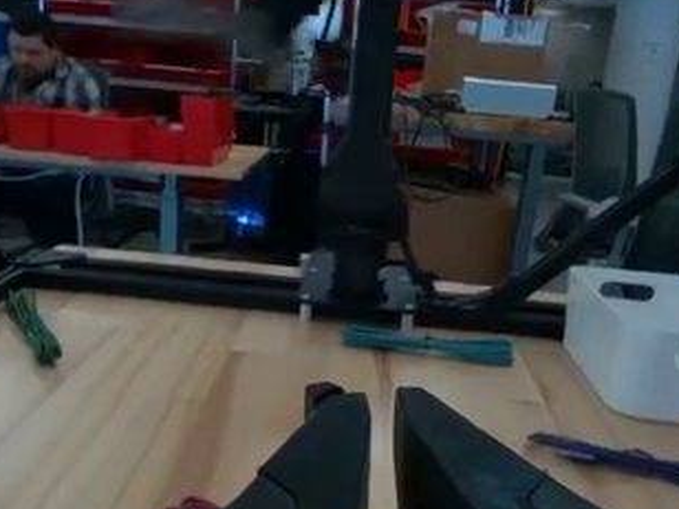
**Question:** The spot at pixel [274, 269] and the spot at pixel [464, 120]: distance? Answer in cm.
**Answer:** 162.6 centimetres

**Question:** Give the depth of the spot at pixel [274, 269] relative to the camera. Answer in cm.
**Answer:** 87.9 centimetres

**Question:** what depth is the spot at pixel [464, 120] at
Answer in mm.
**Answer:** 2363 millimetres

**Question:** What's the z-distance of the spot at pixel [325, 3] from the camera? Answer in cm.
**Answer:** 42.8 centimetres

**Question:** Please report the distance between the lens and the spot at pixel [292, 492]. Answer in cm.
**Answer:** 6.9 centimetres

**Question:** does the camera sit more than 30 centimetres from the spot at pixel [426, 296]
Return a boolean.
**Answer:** true

